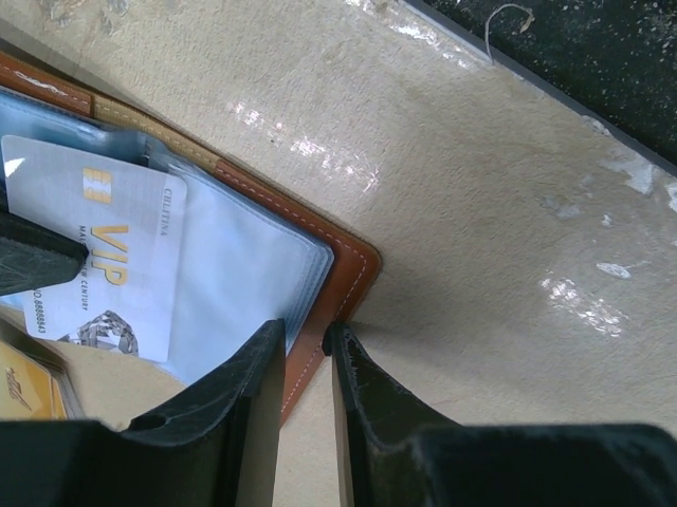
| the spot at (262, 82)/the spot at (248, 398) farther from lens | spot at (262, 82) |
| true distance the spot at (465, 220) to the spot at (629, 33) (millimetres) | 54 |
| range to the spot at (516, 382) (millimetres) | 135 |
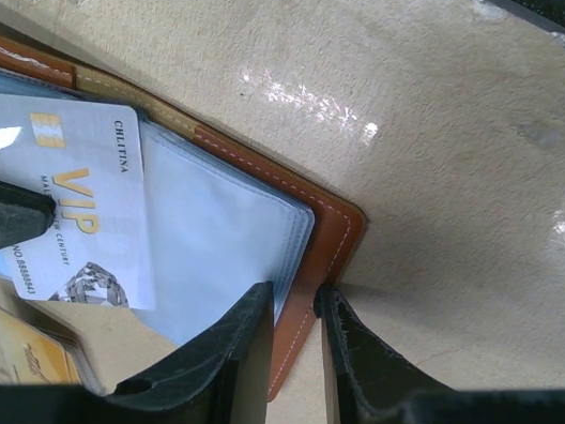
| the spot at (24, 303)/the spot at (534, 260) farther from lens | spot at (24, 303) |
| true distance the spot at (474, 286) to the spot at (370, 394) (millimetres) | 71 |
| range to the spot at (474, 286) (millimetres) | 123 |
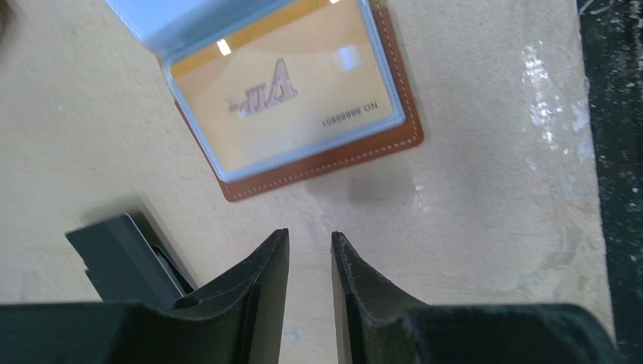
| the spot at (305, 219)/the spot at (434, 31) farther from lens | spot at (305, 219) |
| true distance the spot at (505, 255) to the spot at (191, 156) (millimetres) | 171 |
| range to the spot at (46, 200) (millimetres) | 209 |
